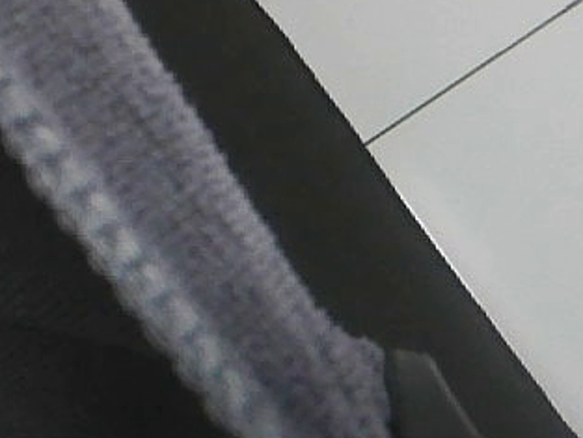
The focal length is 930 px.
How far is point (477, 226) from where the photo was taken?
89.1 centimetres

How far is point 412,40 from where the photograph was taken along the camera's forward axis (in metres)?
0.81

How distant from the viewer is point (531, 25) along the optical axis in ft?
2.50

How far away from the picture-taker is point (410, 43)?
32.02 inches

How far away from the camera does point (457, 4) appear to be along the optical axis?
2.557ft

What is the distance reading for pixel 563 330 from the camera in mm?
919

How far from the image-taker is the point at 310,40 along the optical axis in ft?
2.75

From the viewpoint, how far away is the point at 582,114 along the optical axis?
78.3cm

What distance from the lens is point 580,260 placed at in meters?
0.87
